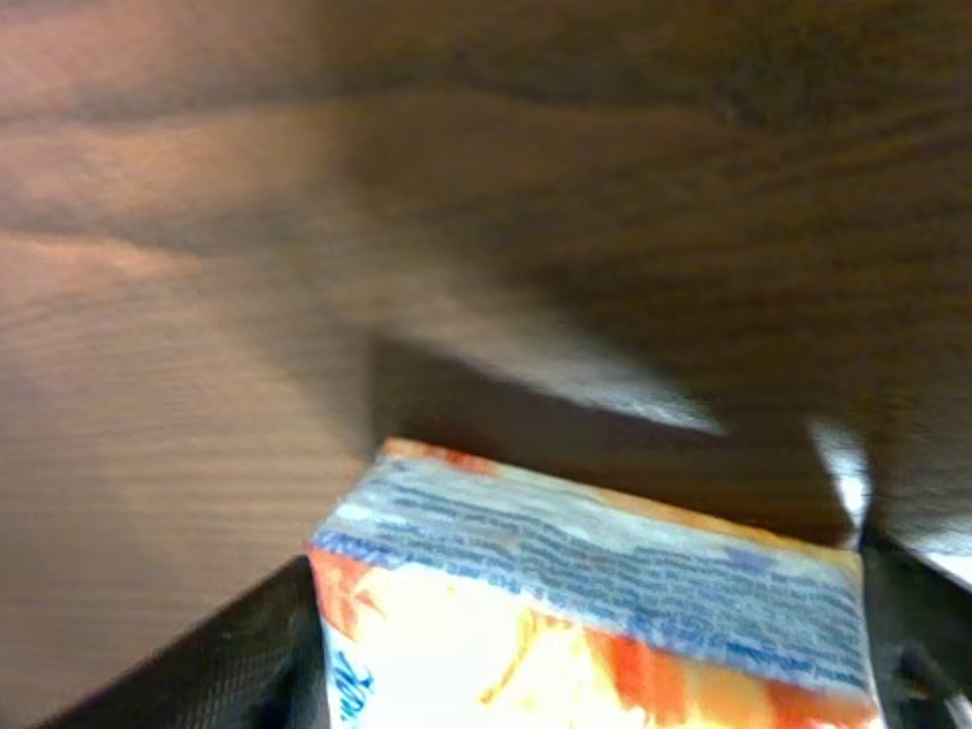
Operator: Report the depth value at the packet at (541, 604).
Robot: approximately 3.0 in
